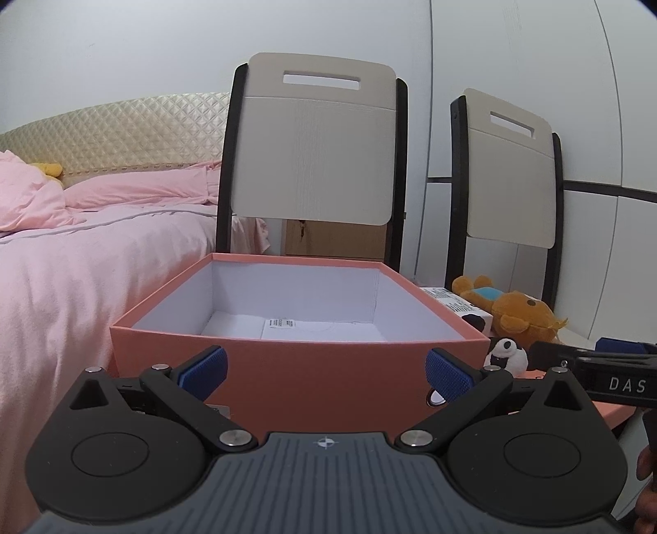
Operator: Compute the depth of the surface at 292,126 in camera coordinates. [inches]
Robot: The depth is 20.0in.
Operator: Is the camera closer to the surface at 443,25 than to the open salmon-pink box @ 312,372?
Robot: no
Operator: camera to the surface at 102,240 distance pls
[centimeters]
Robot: 27.5cm from the camera.
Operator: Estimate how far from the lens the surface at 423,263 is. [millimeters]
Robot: The camera is 1475mm from the surface at 423,263.
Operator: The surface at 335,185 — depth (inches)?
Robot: The depth is 21.0in.
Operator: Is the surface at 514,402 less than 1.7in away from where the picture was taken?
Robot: no
